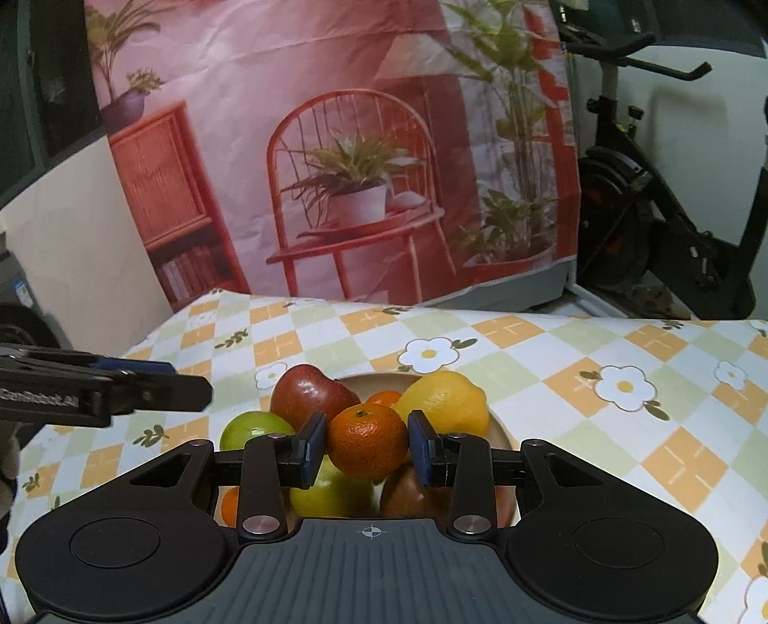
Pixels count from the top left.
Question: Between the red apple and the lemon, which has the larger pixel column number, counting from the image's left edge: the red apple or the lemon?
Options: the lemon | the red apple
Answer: the lemon

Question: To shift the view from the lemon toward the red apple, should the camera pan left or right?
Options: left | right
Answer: left

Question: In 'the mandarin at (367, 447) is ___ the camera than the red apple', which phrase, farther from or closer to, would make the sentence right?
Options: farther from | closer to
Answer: closer to

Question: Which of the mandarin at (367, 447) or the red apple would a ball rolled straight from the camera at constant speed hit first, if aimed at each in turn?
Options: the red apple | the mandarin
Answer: the mandarin

